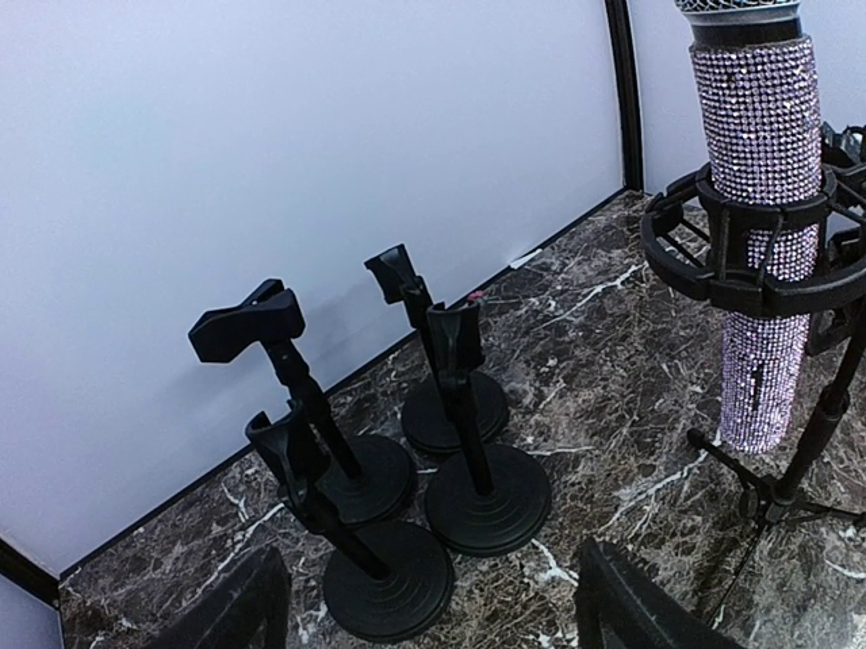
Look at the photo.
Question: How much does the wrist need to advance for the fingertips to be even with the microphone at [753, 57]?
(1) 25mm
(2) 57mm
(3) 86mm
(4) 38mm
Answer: 2

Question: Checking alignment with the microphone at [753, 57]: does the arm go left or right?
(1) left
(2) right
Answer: 2

